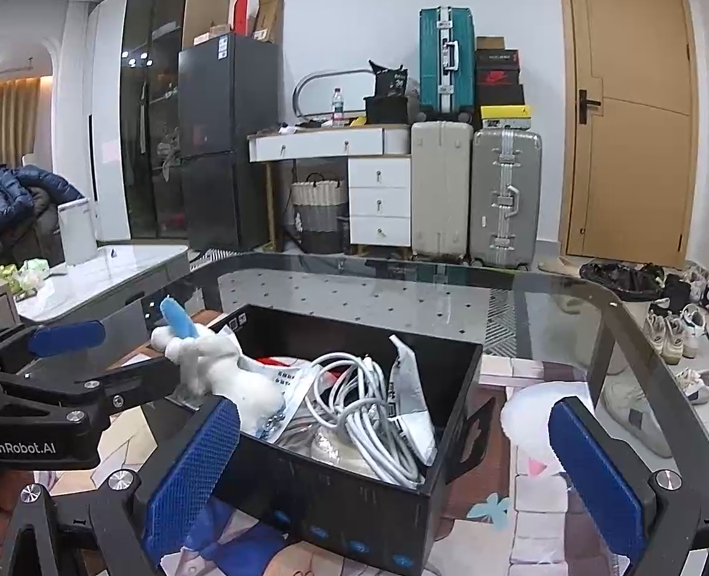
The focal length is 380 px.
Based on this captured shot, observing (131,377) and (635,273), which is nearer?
(131,377)

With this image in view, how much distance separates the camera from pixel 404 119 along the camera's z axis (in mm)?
1869

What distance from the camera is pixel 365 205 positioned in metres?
2.034

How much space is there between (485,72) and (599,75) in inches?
30.85

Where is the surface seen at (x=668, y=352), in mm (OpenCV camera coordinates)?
(1061, 220, 946)

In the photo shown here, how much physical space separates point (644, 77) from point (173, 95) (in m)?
3.152

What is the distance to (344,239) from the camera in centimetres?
222.3

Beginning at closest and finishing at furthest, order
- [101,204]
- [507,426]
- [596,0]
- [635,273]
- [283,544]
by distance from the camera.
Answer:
[283,544] → [507,426] → [635,273] → [596,0] → [101,204]

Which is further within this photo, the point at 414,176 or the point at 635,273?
the point at 414,176

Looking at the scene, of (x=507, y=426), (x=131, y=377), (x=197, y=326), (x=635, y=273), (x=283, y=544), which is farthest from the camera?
(x=635, y=273)

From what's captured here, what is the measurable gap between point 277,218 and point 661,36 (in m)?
2.859

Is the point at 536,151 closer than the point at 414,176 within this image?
Yes

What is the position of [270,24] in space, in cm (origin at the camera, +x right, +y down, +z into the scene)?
(-66.0, -189.4, 220.3)

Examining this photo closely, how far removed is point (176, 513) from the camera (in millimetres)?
65

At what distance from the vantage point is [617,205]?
1.894m

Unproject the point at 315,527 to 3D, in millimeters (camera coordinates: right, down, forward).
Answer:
(-22, 116, 157)

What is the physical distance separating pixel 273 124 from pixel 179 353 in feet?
8.289

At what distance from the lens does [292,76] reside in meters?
2.336

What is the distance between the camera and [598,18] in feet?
4.908

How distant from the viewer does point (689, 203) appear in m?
1.664

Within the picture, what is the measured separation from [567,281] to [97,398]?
0.610m

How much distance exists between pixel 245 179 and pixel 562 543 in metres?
2.421

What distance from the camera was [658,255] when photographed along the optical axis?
187.1 centimetres
